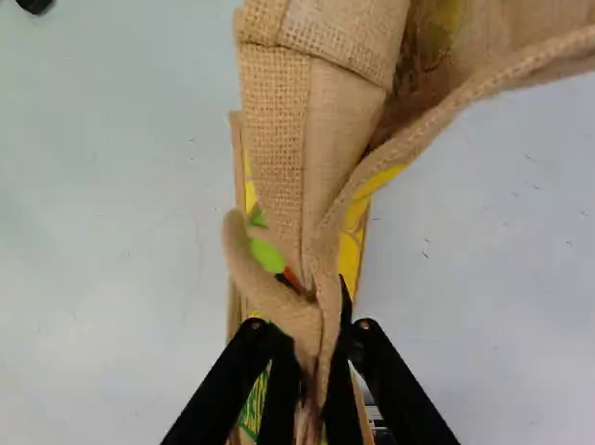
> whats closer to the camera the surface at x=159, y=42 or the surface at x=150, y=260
the surface at x=159, y=42
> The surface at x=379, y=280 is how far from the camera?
0.558 meters
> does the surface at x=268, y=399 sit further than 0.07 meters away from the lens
yes
